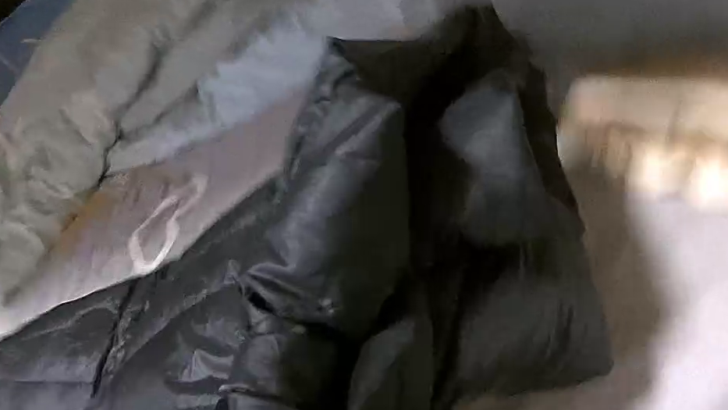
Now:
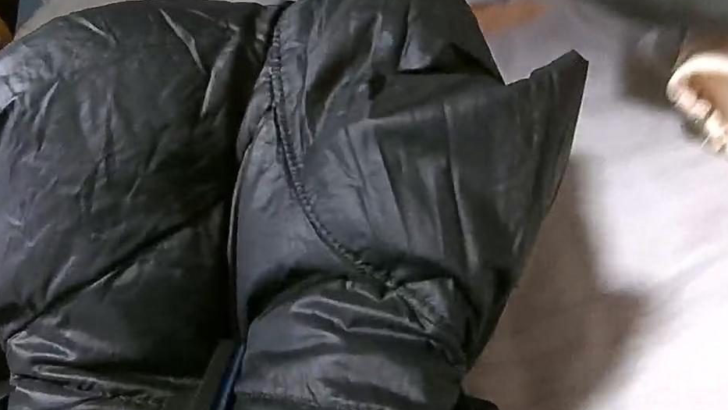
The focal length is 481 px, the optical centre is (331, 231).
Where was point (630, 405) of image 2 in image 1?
out of view
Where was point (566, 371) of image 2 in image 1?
out of view
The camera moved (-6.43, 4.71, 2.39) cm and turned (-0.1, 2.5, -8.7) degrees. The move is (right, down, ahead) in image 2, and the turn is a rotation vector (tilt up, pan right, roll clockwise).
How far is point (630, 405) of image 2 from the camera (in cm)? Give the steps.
Same point in image 1: out of view, so can't triangulate
Estimated depth ~ 14.4 cm
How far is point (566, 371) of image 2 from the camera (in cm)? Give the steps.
Same point in image 1: out of view, so can't triangulate
Estimated depth ~ 16.7 cm
